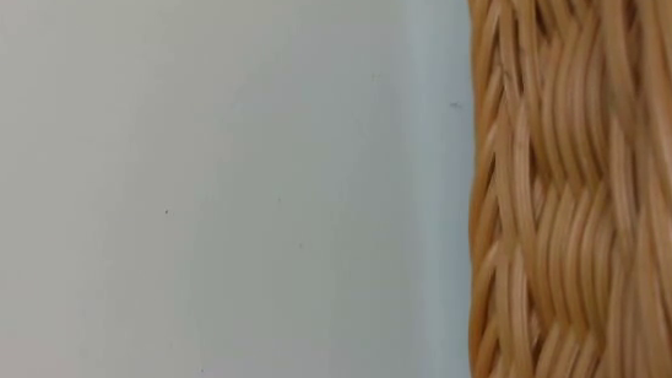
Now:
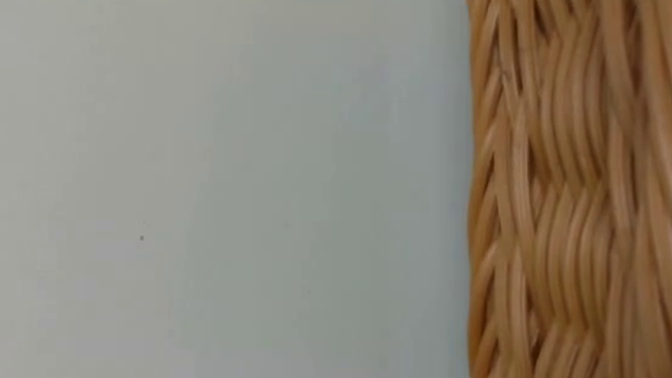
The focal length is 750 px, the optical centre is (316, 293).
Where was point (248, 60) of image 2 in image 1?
[228, 62]
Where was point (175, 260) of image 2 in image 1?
[182, 229]
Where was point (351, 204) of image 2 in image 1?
[323, 176]
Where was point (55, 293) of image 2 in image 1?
[87, 259]
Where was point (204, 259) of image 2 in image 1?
[204, 227]
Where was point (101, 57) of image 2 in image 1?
[109, 67]
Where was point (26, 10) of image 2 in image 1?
[47, 33]
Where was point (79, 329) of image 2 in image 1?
[108, 288]
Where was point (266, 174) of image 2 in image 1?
[250, 155]
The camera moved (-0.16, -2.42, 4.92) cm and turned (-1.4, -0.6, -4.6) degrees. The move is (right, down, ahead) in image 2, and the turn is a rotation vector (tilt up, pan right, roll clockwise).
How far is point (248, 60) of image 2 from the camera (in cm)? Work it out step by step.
Same point in image 1: (228, 62)
Lens distortion: small
Without the rotation = (228, 62) rotated by (1.4, 0.6, 4.6) degrees = (255, 36)
Disparity in y = 36 - 60 = -24 px
Pixels from centre = 36 - 293 = -257 px
Depth = (focal length · move down - pixels from centre · move ahead) / disparity = (750 · (-2.42) - (-257) · 4.92) / (-24) = (-1815 - (-1264.44)) / (-24) = -550.56 / (-24) = 22.9 cm
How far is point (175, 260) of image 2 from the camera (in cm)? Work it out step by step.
Same point in image 1: (182, 229)
Lens distortion: small
Without the rotation = (182, 229) rotated by (1.4, 0.6, 4.6) degrees = (196, 200)
Disparity in y = 200 - 260 = -60 px
Pixels from centre = 200 - 293 = -93 px
Depth = (focal length · move down - pixels from centre · move ahead) / disparity = (750 · (-2.42) - (-93) · 4.92) / (-60) = (-1815 - (-457.56)) / (-60) = -1357.44 / (-60) = 22.6 cm
